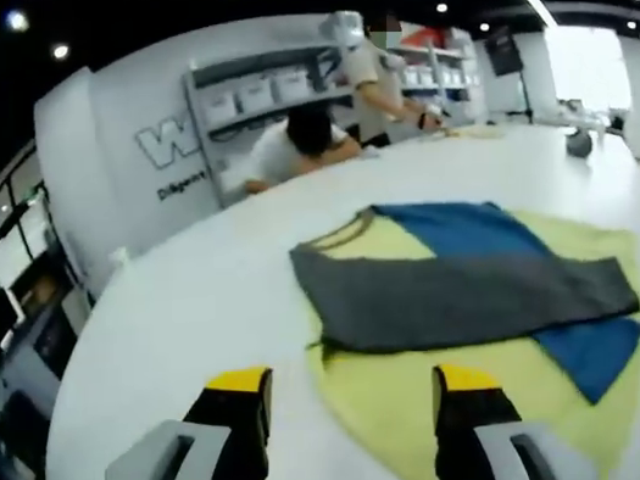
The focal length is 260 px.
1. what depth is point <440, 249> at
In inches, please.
11.1 in
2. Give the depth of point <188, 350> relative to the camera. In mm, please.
258 mm
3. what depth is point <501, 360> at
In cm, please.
13.3 cm
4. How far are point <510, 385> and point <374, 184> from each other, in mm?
573 mm
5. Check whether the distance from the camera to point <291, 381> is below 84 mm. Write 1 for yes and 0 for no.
0
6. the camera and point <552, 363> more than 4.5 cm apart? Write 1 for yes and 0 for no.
1
